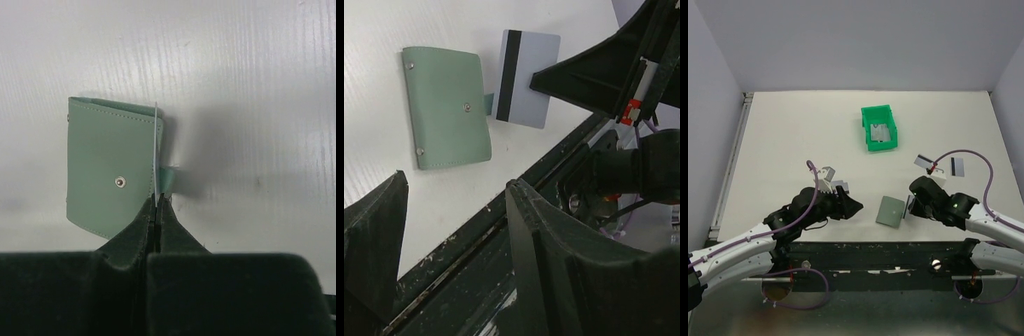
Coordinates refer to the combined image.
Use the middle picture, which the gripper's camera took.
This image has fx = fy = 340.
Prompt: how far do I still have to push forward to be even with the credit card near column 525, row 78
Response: Around 15.9 centimetres forward.

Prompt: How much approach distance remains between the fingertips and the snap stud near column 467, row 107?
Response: Still 13.8 centimetres.

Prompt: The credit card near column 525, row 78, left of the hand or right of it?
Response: Right, as far as I can tell.

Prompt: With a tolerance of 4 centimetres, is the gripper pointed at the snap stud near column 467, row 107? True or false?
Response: false

